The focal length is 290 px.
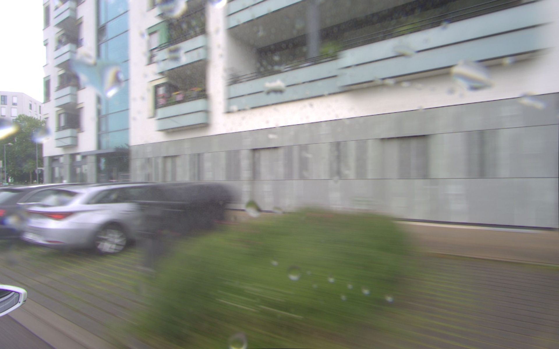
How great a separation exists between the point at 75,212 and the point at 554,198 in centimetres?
1068

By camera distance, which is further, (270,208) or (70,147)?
(70,147)

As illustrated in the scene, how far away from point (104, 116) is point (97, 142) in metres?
1.66

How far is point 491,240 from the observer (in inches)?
251

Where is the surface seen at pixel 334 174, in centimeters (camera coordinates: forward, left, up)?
(1002, -193, 19)

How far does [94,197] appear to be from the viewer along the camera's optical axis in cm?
589

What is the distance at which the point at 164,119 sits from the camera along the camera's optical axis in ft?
46.2

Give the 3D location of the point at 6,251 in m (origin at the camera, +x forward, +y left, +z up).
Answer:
(6.29, 6.01, -1.52)

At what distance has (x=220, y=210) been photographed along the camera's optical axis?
173 inches

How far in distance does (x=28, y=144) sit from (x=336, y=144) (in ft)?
249

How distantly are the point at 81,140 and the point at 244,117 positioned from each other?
1433 centimetres

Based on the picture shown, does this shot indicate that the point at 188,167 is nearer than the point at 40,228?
No

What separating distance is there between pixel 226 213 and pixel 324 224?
1.58 metres

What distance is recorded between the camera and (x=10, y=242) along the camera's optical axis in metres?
7.17

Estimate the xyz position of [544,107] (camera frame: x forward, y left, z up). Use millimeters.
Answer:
(7069, -6547, 1713)

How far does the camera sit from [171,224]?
387cm

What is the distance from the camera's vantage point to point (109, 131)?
59.4 feet

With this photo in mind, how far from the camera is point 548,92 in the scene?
23.1 ft

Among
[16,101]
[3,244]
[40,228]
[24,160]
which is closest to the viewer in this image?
[40,228]

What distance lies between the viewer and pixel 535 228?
716 centimetres

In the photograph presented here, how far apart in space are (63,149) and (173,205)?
22.9 metres

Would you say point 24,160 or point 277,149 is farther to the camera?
point 24,160

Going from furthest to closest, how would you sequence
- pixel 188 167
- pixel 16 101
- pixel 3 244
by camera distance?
pixel 16 101 > pixel 188 167 > pixel 3 244
